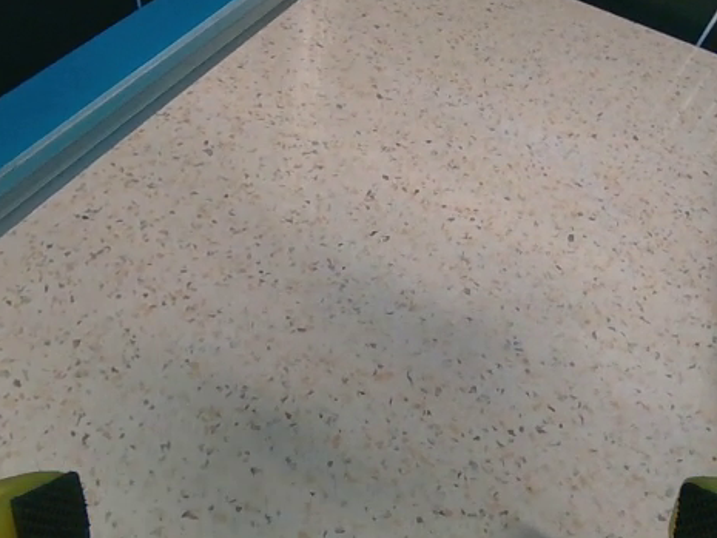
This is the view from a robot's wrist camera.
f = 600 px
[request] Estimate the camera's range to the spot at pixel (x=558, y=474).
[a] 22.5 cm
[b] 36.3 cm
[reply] a
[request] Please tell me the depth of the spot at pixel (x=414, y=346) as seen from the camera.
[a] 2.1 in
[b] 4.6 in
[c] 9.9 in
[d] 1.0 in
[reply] c
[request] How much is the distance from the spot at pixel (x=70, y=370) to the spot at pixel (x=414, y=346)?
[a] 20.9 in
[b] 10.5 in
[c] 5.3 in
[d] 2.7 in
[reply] c
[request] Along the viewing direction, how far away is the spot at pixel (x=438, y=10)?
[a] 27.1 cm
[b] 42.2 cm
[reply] b
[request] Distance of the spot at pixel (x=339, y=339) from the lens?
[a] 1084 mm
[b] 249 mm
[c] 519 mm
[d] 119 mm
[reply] b
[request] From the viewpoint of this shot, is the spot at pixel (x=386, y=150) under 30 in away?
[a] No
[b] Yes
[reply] b
